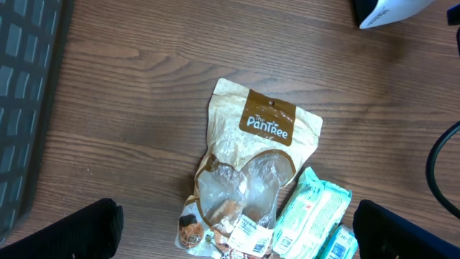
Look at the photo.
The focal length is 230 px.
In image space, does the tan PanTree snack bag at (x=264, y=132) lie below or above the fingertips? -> above
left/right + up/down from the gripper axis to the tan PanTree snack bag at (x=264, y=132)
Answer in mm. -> right: 40 millimetres, down: 56 millimetres
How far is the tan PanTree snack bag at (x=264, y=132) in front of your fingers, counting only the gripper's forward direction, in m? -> 0.185 metres
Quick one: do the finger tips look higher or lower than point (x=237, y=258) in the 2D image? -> higher
